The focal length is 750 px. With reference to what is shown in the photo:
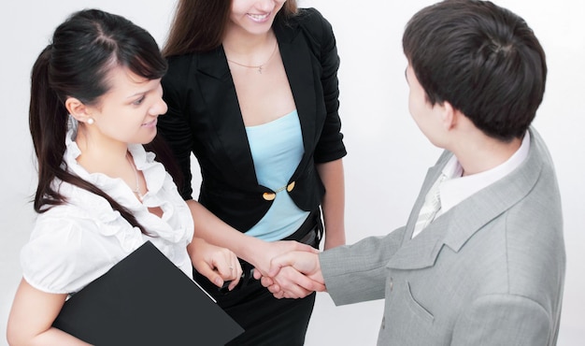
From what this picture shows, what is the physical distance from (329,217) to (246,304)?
39cm

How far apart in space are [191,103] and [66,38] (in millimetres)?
463

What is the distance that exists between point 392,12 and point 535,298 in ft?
9.67

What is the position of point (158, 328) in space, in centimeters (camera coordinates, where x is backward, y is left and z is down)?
(-153, 28, 32)

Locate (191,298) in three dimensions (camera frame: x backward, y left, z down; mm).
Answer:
(-1542, 210, 260)

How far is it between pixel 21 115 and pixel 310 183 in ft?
7.02

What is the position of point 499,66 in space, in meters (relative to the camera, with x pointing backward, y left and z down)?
(-1.20, -0.33, -0.17)

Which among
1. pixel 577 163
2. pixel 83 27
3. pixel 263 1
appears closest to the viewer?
pixel 83 27

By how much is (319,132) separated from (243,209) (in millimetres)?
296

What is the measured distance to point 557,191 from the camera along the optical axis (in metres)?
1.35

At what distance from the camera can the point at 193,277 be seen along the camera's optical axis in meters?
2.16

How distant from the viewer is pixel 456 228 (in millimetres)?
1309

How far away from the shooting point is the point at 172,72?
186 centimetres

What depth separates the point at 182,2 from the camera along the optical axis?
72.2 inches

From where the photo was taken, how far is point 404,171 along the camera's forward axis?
361 cm

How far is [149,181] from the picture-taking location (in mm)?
1688

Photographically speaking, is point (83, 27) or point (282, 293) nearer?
point (83, 27)

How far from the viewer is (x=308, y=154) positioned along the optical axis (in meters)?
2.01

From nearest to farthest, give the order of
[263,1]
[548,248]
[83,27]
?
1. [548,248]
2. [83,27]
3. [263,1]

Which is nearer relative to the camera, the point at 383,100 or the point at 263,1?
the point at 263,1

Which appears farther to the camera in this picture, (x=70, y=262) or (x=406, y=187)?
(x=406, y=187)

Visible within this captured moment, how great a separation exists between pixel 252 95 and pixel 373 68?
1900mm

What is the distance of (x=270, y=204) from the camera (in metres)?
2.05
